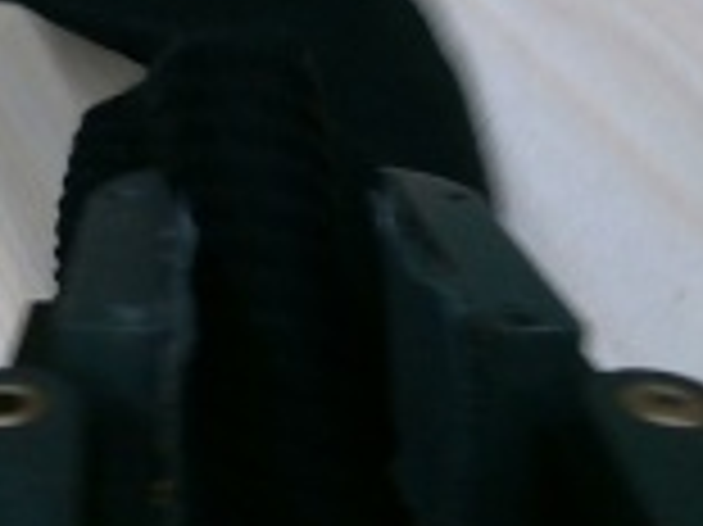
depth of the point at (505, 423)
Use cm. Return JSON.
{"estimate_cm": 7.5}
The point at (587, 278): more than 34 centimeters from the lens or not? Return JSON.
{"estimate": false}
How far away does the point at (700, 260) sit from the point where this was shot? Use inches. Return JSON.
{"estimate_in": 6.7}
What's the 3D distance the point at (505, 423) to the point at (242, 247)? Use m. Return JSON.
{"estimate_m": 0.031}
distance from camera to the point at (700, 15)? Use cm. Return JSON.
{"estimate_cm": 19.0}
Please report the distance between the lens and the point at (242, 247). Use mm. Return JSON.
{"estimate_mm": 93}
